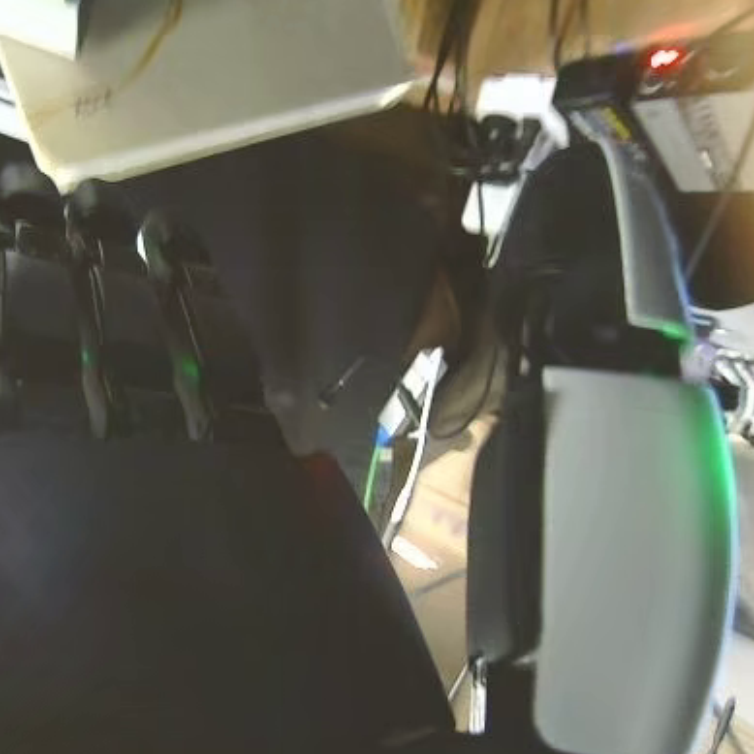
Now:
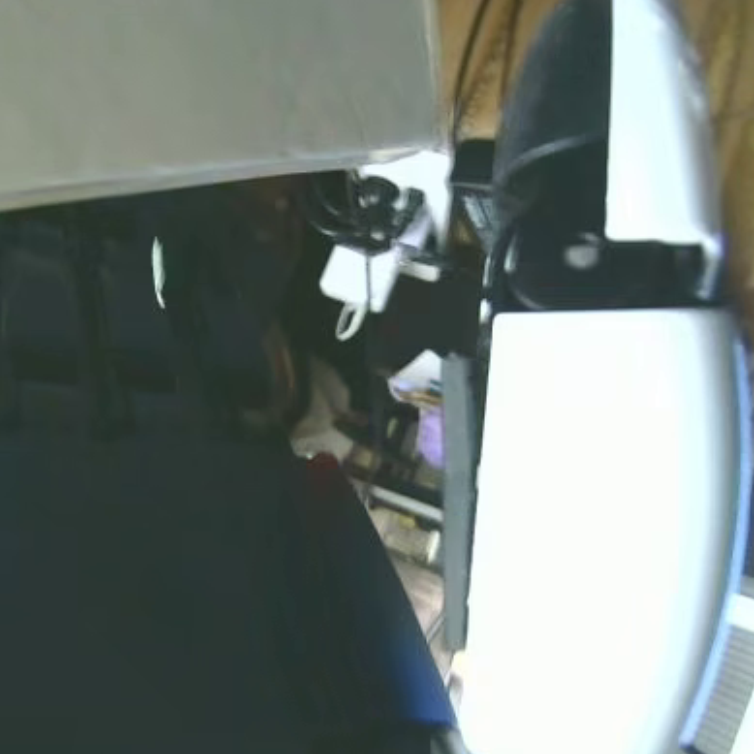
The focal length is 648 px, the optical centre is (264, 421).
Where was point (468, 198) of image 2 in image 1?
[573, 115]
